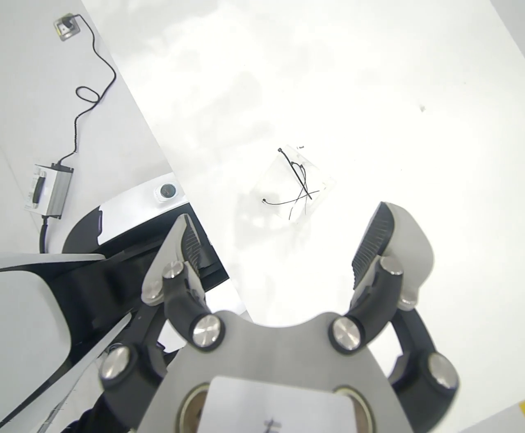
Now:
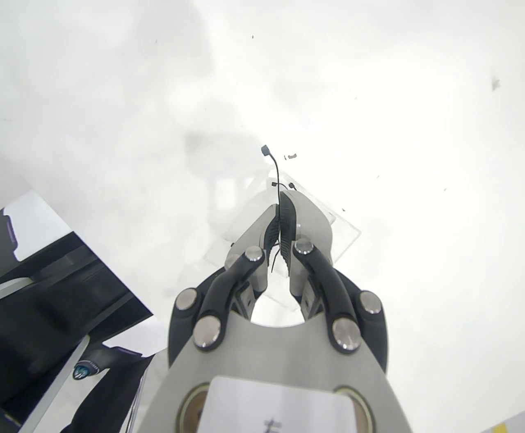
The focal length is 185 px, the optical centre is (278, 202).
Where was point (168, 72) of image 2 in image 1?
[242, 106]
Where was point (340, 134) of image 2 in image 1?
[329, 135]
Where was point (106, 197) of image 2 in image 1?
[201, 166]
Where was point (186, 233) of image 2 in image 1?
[238, 189]
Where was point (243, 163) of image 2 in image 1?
[274, 150]
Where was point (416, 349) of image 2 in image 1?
hidden
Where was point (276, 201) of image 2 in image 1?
[292, 172]
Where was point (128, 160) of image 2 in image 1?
[215, 147]
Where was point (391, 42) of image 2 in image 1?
[355, 90]
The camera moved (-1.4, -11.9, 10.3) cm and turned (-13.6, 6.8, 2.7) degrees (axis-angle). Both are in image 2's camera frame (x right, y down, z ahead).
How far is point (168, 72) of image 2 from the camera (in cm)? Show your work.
In image 1: (242, 106)
Lens distortion: small
Without the rotation = (242, 106) rotated by (13.6, -6.8, -2.7) degrees = (203, 39)
Disparity in x = 203 - 168 = 35 px
Pixels from centre = 203 - 278 = -75 px
Depth = (focal length * move right - pixels from centre * move ahead) / disparity = (185 * (-1.4) - (-75) * 10.3) / 35 = (-259 - (-772.5)) / 35 = 513.5 / 35 = 14.7 cm
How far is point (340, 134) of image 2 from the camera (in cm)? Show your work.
In image 1: (329, 135)
Lens distortion: small
Without the rotation = (329, 135) rotated by (13.6, -6.8, -2.7) degrees = (306, 80)
Disparity in y = 80 - 134 = -54 px
Pixels from centre = 80 - 202 = -122 px
Depth = (focal length * move down - pixels from centre * move ahead) / disparity = (185 * (-11.9) - (-122) * 10.3) / (-54) = (-2201.5 - (-1256.6)) / (-54) = -944.9 / (-54) = 17.5 cm
